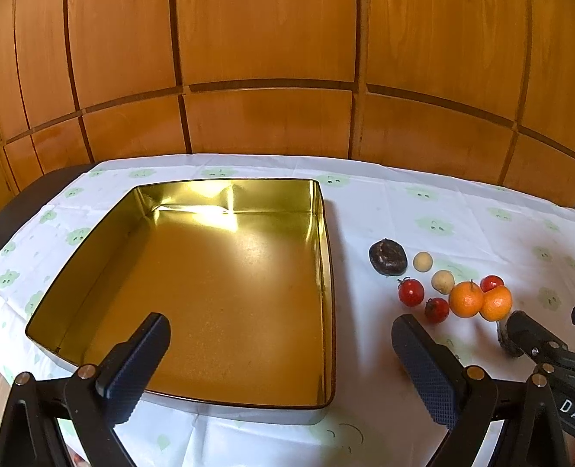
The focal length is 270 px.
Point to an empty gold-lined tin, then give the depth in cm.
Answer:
(213, 280), 27.6 cm

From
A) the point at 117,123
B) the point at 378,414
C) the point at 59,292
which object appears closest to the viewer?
the point at 378,414

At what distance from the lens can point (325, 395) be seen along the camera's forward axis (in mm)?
170

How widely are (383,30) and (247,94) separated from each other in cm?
30.6

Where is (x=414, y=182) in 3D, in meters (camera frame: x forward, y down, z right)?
(0.467, -0.098, 0.246)

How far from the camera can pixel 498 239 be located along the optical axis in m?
0.34

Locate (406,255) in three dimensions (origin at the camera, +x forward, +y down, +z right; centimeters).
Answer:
(31.2, 2.8, 15.1)

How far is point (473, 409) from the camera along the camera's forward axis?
47 millimetres

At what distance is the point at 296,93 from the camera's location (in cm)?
48.0

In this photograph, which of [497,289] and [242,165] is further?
[242,165]

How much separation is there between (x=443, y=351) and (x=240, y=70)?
55.9 cm

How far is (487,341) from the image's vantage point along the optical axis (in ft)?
0.67

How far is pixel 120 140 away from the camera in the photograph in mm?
599

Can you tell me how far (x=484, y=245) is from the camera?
329mm

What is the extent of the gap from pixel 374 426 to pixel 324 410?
6.6 cm

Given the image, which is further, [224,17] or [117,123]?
[117,123]

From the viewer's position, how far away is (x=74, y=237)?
34.1 cm

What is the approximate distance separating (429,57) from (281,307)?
51.5 centimetres
